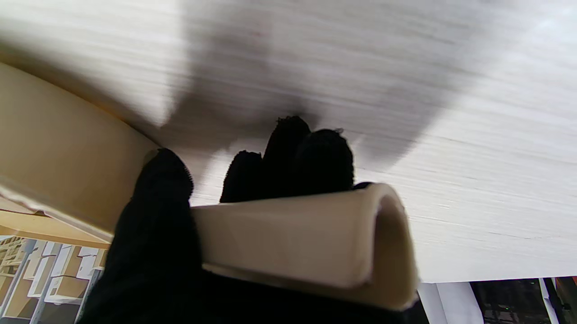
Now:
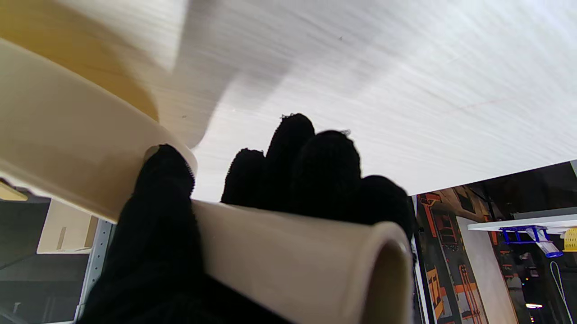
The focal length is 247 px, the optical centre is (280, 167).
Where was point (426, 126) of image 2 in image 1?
[507, 247]
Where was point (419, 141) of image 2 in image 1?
[506, 252]
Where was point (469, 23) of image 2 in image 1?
[510, 218]
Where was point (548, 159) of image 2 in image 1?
out of view
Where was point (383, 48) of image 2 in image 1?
[450, 223]
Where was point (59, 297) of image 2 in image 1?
out of view
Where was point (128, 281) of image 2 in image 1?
on the gripper
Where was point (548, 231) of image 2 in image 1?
out of view
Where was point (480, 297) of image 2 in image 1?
out of view
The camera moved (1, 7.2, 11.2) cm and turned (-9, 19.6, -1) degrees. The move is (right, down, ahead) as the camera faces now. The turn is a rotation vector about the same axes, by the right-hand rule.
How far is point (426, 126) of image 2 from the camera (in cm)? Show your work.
Match in image 1: (507, 247)
Lens distortion: small
Without the rotation = (507, 247) rotated by (9, -19.6, 1) degrees = (380, 197)
Parallax in y = 197 - 126 = 71 px
Pixels from centre = 197 - 167 = 30 px
Depth = (focal length · move down - pixels from centre · move ahead) / parallax = (247 · 7.2 - 30 · 11.2) / 71 = (1778.4 - 336) / 71 = 1442.4 / 71 = 20.3 cm
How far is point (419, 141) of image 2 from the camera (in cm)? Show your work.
Match in image 1: (506, 252)
Lens distortion: small
Without the rotation = (506, 252) rotated by (9, -19.6, 1) degrees = (379, 201)
Parallax in y = 201 - 141 = 60 px
Pixels from centre = 201 - 167 = 34 px
Depth = (focal length · move down - pixels from centre · move ahead) / parallax = (247 · 7.2 - 34 · 11.2) / 60 = (1778.4 - 380.8) / 60 = 1397.6 / 60 = 23.3 cm
